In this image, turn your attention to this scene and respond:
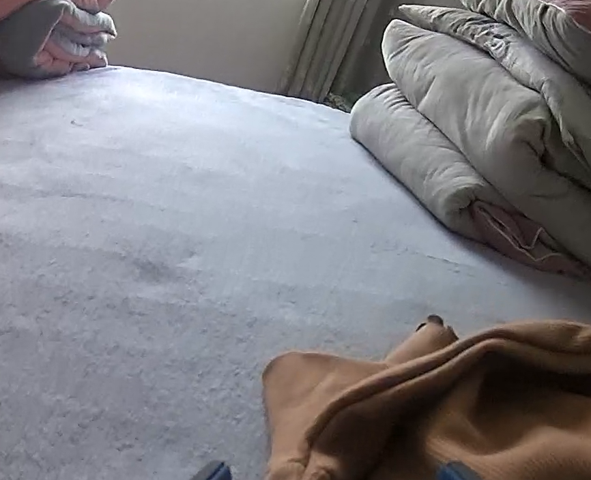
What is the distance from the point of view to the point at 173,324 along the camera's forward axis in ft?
1.091

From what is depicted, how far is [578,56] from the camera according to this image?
0.574 meters

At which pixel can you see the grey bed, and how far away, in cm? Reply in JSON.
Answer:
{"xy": [67, 225], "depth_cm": 41.8}

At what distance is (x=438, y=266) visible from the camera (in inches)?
22.35

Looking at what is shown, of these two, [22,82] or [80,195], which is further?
[22,82]

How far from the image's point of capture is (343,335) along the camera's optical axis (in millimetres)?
377

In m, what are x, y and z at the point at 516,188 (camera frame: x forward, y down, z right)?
(0.664, -0.082, 0.302)

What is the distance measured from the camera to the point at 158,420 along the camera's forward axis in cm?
25.0

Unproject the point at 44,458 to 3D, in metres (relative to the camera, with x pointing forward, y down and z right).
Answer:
(0.204, 0.096, -0.121)

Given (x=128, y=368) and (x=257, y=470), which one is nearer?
(x=257, y=470)

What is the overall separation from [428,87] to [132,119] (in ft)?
1.648

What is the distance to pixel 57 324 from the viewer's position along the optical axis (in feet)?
0.972

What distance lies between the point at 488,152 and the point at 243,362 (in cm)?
50.6

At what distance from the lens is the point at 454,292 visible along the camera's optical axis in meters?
0.508

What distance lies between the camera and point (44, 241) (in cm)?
38.4

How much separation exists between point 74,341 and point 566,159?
638 millimetres

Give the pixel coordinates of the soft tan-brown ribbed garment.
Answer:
(476, 414)

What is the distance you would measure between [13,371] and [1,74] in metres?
0.949

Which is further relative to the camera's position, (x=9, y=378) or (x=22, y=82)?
(x=22, y=82)
